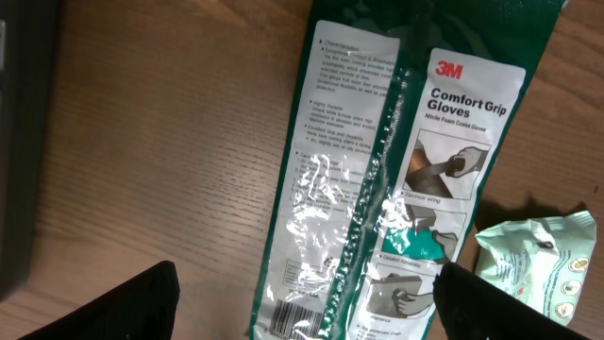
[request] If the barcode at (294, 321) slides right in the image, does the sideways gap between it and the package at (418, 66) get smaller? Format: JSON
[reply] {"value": "yes"}
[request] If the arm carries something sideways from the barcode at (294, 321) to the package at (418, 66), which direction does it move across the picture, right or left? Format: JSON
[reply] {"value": "right"}
